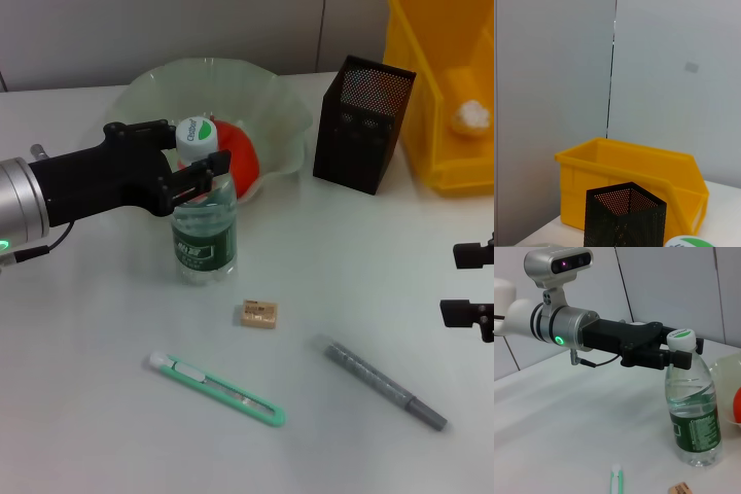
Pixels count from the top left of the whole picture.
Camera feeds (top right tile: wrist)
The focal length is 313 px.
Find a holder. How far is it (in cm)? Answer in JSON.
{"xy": [624, 219], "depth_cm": 33.3}
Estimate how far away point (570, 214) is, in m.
0.497
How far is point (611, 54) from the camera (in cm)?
78.3
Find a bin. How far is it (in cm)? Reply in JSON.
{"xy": [637, 164], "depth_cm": 55.6}
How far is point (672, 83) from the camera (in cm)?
75.4
